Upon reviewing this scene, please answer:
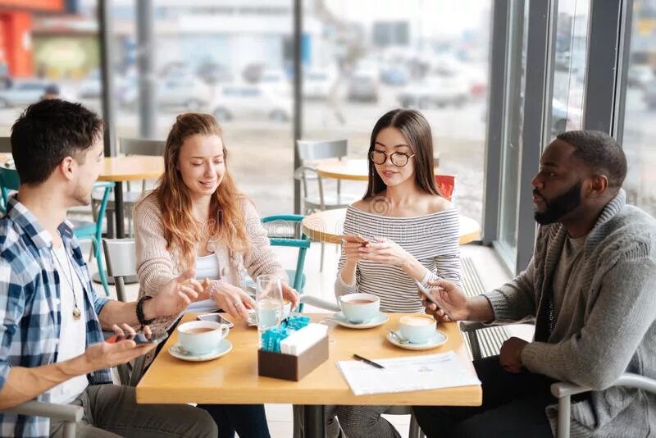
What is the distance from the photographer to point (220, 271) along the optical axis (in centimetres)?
246

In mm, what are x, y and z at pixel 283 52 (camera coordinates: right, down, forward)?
(-408, -1514, 6465)

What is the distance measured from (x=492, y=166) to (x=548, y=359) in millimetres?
4470

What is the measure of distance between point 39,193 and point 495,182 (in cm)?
492

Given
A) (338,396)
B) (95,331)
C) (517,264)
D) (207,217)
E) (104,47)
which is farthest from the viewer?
(104,47)

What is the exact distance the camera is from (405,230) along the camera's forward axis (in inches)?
99.8

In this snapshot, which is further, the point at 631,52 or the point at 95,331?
the point at 631,52

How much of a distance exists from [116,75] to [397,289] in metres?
4.97

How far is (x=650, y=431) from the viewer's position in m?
1.82

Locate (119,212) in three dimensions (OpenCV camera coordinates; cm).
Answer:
(-152, -4, 516)

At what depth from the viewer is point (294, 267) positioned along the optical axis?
5.58 m

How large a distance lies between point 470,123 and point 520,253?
186cm

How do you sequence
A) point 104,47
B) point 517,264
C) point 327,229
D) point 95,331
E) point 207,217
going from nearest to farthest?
point 95,331 < point 207,217 < point 327,229 < point 517,264 < point 104,47

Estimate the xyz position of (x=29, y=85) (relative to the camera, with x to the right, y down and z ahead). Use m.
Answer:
(-2.86, -1.28, 6.80)

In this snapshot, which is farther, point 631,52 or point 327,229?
point 327,229

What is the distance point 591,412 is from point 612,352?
223 mm

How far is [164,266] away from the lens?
91.4 inches

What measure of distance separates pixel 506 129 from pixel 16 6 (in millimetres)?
4702

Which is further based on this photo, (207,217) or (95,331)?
(207,217)

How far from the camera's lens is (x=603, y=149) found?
1.86 metres

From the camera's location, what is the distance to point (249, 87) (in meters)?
6.67

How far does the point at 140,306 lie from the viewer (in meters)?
2.07

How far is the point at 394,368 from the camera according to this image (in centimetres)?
169
